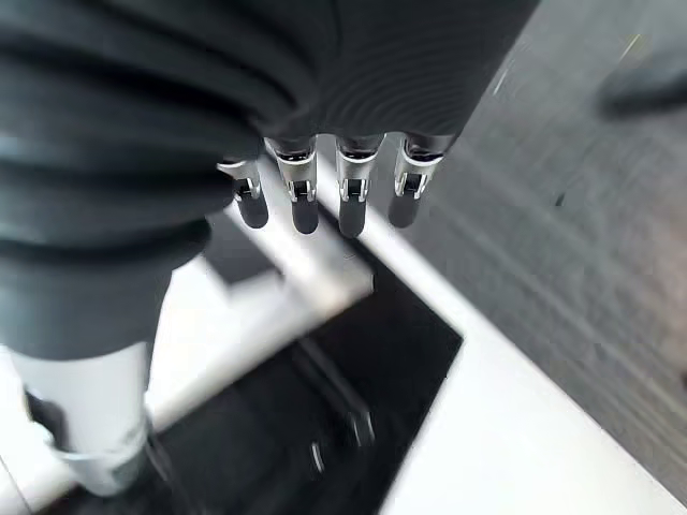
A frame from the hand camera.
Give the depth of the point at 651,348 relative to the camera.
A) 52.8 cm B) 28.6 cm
A

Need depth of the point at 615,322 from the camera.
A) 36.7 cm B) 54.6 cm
B

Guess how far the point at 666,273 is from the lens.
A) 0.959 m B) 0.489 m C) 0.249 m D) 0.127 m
B

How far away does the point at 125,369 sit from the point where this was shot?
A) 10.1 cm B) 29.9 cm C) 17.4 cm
A

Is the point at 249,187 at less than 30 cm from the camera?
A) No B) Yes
B

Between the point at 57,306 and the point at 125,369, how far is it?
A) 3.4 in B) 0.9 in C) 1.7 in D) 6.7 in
C

